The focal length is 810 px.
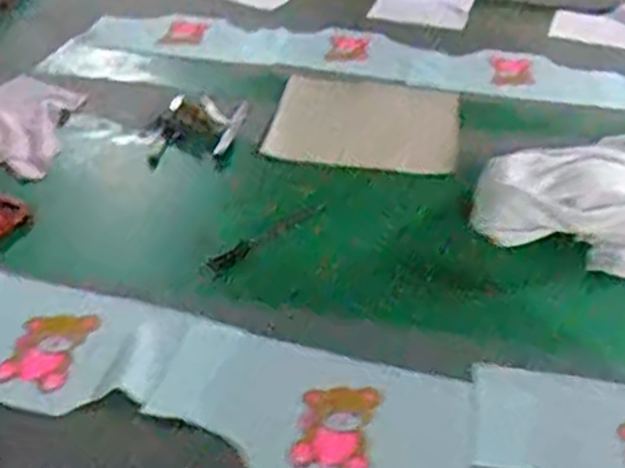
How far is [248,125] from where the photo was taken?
3.150 feet

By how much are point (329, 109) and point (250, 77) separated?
11.4cm

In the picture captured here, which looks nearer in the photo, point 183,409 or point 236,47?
point 183,409

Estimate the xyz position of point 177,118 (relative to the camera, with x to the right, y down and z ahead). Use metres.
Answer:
(-0.154, -0.132, 0.928)

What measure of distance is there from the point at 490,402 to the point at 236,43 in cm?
75.1

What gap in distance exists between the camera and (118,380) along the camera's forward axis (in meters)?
0.639

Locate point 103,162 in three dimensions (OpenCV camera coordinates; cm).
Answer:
(-22.9, -7.8, 89.3)

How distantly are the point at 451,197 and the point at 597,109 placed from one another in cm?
30.6

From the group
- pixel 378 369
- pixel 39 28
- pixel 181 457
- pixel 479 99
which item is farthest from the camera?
pixel 39 28

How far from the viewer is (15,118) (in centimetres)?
93.4

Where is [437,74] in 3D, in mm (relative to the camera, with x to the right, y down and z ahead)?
(161, -205, 1026)

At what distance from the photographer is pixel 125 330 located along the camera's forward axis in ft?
2.235

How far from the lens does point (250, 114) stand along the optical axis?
0.987 m

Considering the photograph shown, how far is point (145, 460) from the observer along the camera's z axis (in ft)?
1.955

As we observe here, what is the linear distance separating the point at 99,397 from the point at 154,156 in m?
0.345

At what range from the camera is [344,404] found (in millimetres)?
634

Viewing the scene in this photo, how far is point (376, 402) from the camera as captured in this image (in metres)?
0.637

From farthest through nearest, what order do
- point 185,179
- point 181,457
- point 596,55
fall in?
point 596,55
point 185,179
point 181,457

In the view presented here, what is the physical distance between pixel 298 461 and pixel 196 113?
48.0 cm

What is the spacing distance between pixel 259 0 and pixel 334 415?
0.842 metres

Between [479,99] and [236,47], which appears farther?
[236,47]

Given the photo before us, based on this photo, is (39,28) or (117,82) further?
(39,28)

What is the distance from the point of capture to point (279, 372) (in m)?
0.664
